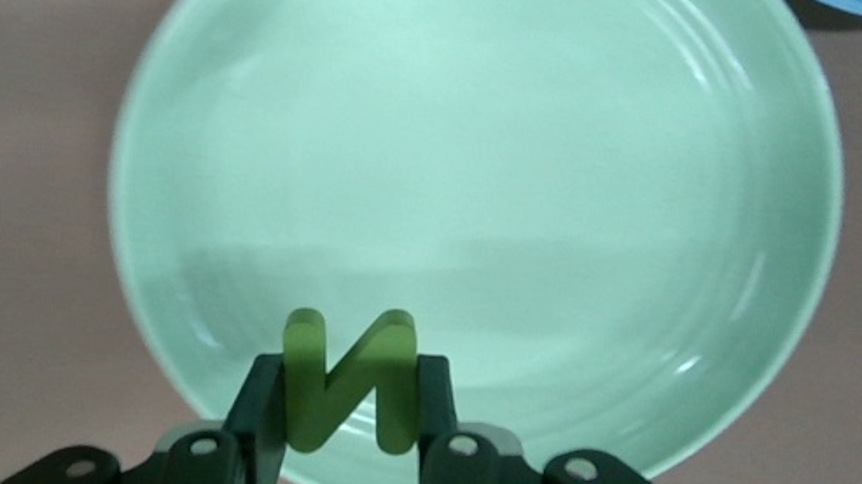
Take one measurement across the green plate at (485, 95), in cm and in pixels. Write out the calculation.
Actual size ≈ 18.8 cm
Edge pixels: (126, 101), (839, 207)
Size in the image = √((839 - 126)² + (207 - 101)²) = 721 px
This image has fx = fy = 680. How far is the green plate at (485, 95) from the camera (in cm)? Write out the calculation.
Depth = focal length × actual size / size in the image = 680 × 18.8 / 721 = 17.7 cm
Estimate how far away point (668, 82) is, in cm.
19.1
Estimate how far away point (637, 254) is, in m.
0.21
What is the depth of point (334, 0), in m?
0.18
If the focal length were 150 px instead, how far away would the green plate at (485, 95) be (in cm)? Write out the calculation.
Depth = focal length × actual size / size in the image = 150 × 18.8 / 721 = 3.9 cm
